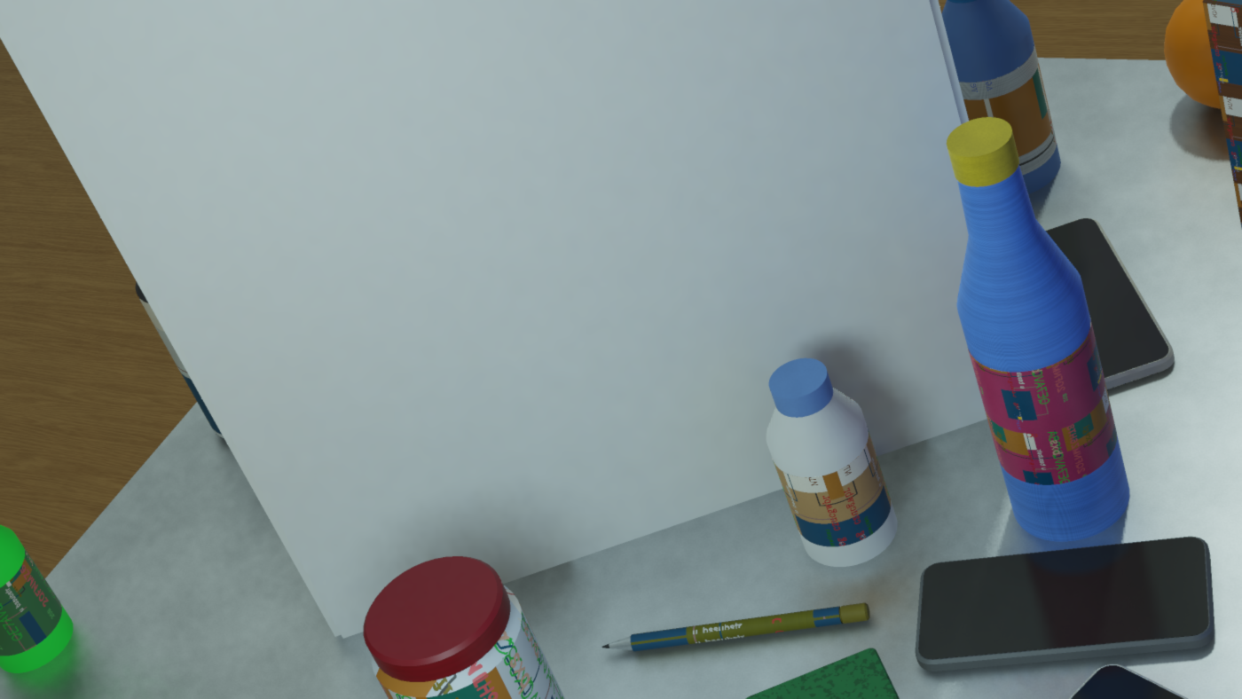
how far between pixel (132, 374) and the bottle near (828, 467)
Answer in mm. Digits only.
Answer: 2016
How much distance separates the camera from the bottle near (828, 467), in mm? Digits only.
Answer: 1106
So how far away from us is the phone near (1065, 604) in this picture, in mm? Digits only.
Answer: 1071
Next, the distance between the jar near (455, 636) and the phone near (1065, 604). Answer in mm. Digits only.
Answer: 298
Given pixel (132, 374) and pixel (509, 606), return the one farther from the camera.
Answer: pixel (132, 374)
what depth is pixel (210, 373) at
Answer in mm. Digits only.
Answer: 1111
